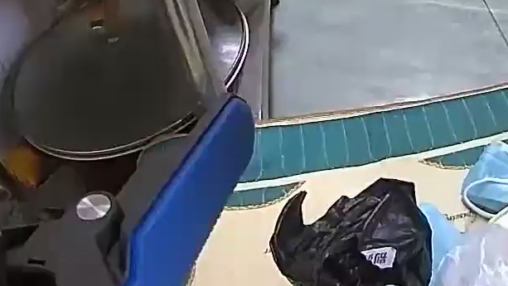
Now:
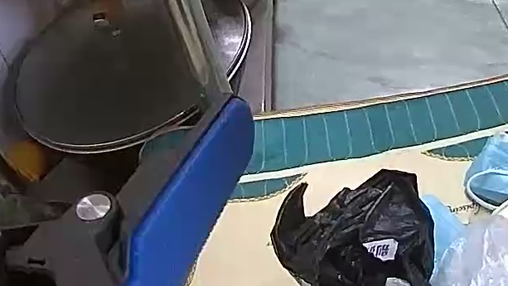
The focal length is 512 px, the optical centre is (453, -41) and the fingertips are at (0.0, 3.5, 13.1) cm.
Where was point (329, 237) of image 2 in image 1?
[328, 245]
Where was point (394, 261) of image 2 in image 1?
[393, 269]
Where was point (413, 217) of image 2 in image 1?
[410, 225]
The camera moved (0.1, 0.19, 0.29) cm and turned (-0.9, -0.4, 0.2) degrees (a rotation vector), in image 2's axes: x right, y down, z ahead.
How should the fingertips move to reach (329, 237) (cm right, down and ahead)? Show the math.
In image 1: (328, 245)
Lens distortion: too large to triangulate
Estimated depth ≈ 23.2 cm
Right of the camera ≈ -6.5 cm
Down from the camera ≈ 14.4 cm
Offset = (right, down, depth) - fingertips = (-6.5, 14.4, 23.2) - (0.0, 3.5, 13.1) = (-6.5, 10.9, 10.1) cm
Between the fingers? no
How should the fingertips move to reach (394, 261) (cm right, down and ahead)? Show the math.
In image 1: (393, 269)
Lens distortion: too large to triangulate
Estimated depth ≈ 25.0 cm
Right of the camera ≈ -3.3 cm
Down from the camera ≈ 17.0 cm
Offset = (right, down, depth) - fingertips = (-3.3, 17.0, 25.0) - (0.0, 3.5, 13.1) = (-3.3, 13.5, 11.9) cm
Between the fingers? no
